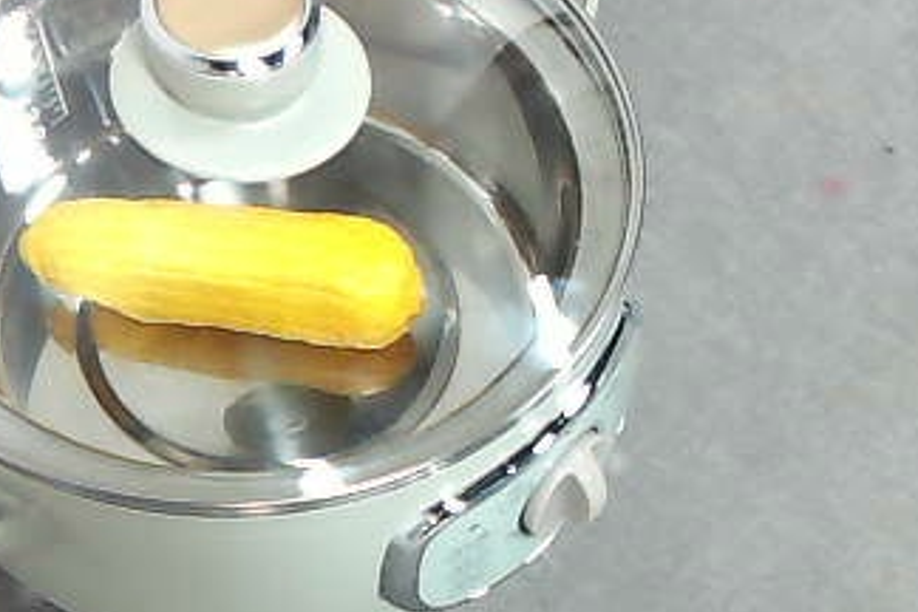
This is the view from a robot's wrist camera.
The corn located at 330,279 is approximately 4.0cm in width.
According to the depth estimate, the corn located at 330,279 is 43.1cm from the camera.
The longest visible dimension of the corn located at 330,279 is 13.3cm.
